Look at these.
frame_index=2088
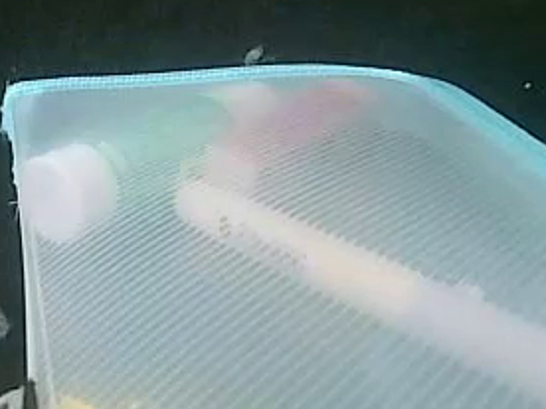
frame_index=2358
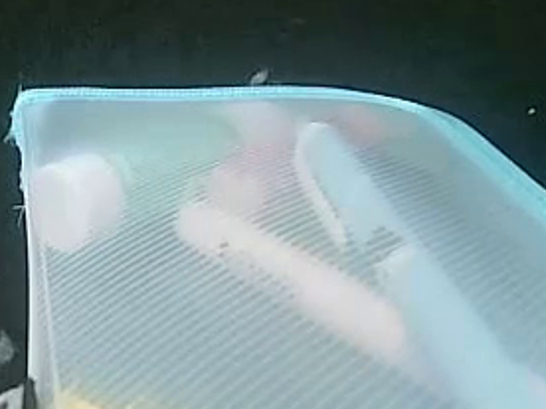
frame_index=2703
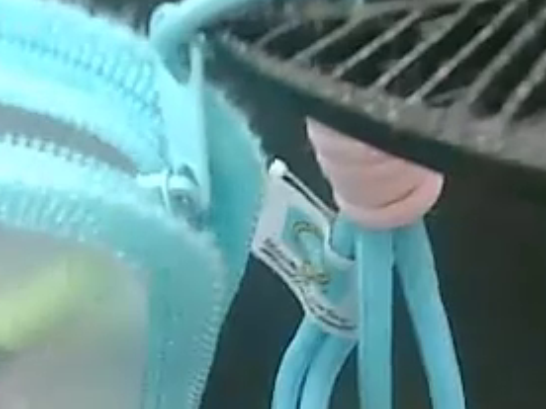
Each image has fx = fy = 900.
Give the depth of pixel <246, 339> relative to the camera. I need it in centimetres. About 33.8 centimeters.
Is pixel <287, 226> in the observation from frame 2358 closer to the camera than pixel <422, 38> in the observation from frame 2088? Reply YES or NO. YES.
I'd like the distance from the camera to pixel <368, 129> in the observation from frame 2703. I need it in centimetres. About 11.7 centimeters.
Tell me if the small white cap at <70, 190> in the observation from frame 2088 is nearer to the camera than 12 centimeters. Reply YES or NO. NO.
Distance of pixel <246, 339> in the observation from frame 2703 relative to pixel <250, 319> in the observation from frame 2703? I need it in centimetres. About 0.9 centimeters.
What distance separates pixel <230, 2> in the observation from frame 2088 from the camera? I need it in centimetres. About 25.9 centimeters.
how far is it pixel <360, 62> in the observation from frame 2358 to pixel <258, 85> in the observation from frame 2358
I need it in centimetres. About 3.0 centimeters.
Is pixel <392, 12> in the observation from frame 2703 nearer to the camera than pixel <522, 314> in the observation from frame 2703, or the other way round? Pixel <392, 12> in the observation from frame 2703.
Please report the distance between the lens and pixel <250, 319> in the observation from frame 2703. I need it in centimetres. About 34.4 centimeters.
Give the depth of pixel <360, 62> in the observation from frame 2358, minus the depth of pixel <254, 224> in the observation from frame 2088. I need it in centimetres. 3.6 centimeters.
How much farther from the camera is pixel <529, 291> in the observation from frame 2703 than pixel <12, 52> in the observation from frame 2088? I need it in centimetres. 13.3 centimeters.
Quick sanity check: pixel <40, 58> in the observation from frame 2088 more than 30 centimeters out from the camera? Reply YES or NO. NO.
